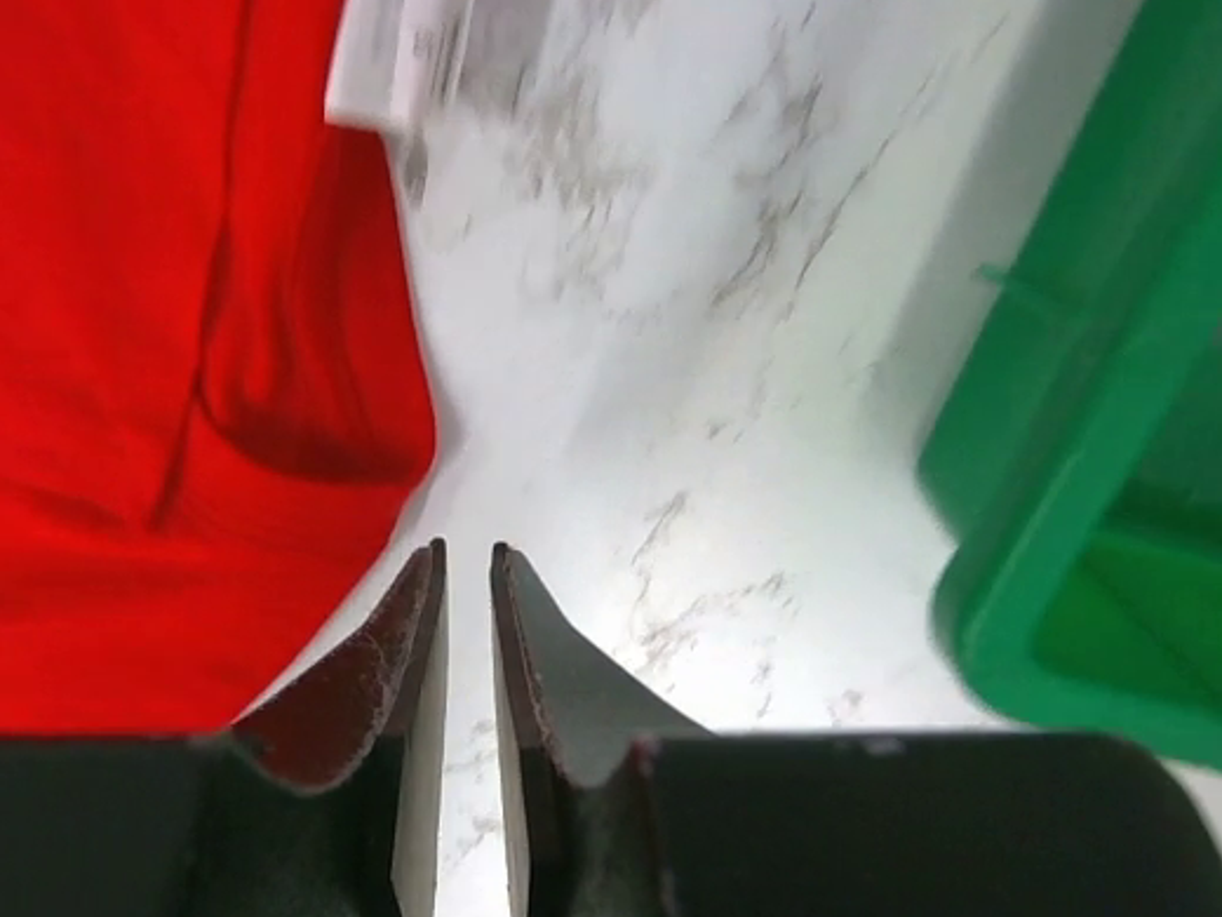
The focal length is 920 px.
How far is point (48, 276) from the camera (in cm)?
18.5
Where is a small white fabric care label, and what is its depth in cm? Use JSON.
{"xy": [403, 29], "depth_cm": 15.1}
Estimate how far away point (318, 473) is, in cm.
20.1
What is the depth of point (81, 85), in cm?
17.1
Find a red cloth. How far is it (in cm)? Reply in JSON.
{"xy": [85, 415], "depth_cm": 19.5}
